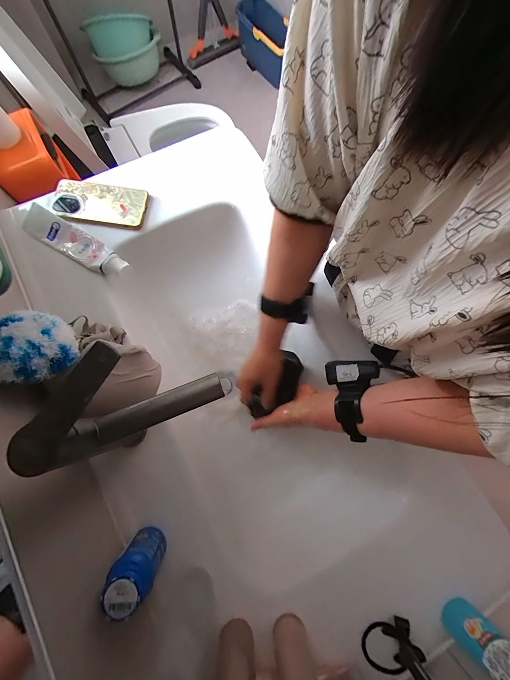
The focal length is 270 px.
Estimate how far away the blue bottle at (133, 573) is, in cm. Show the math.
Opposite edges: (161, 529), (108, 618)
Real span across the view ≈ 12.1 cm
Span in pixels = √((161 - 108)² + (618 - 529)²) = 104 px
Distance from the camera = focal length · real span / span in pixels = 270 · 12.1 / 104 = 31.4 cm
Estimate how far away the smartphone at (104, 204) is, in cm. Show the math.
Opposite edges: (52, 197), (145, 213)
Real span across the view ≈ 16.8 cm
Span in pixels = √((145 - 52)² + (213 - 197)²) = 94 px
Distance from the camera = focal length · real span / span in pixels = 270 · 16.8 / 94 = 48.3 cm
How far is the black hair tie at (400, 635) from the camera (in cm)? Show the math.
Opposite edges: (363, 653), (424, 653)
Real span across the view ≈ 7.8 cm
Span in pixels = 424 - 363 = 61 px
Distance from the camera = focal length · real span / span in pixels = 270 · 7.8 / 61 = 34.5 cm
